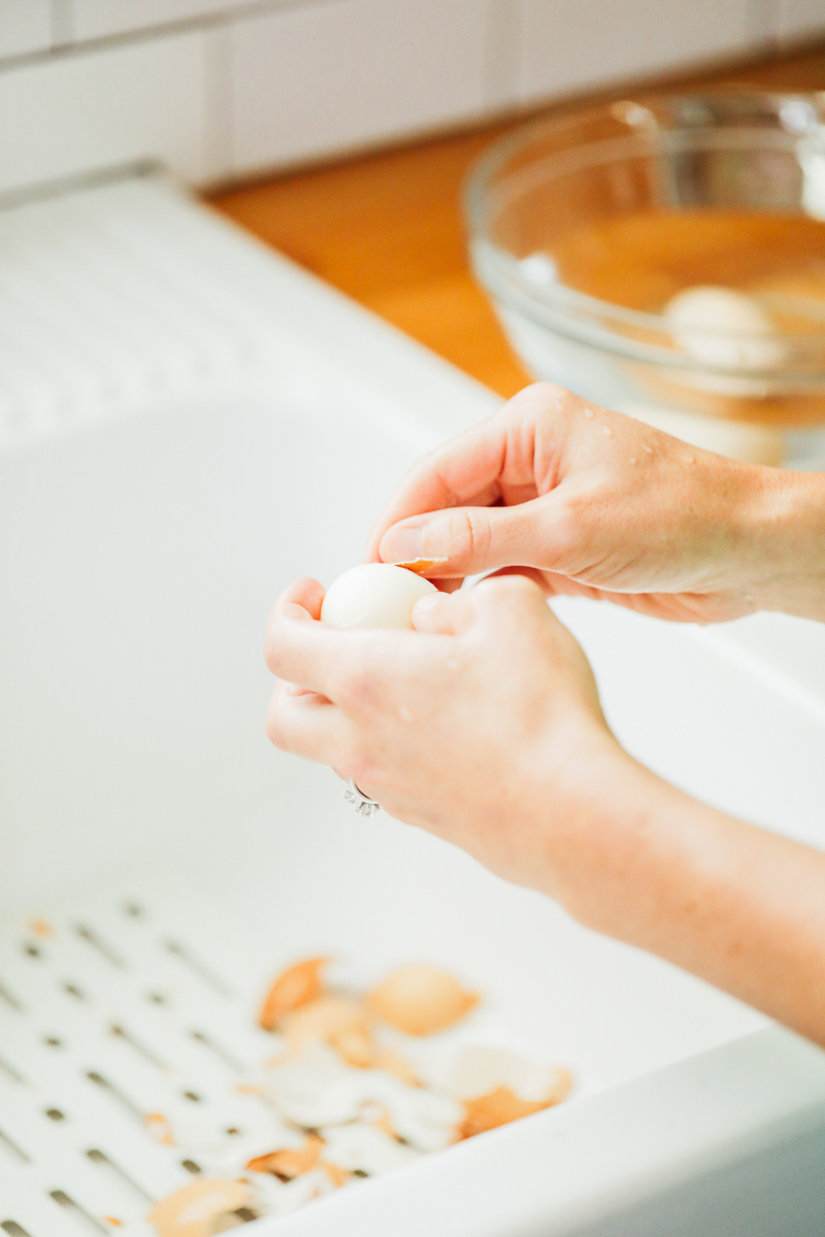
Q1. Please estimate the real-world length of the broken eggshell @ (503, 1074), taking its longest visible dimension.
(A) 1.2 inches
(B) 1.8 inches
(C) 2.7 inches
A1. B

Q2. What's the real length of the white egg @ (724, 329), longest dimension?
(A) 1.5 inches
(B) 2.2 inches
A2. B

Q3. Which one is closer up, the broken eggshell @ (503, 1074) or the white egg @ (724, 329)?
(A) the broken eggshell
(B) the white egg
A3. A

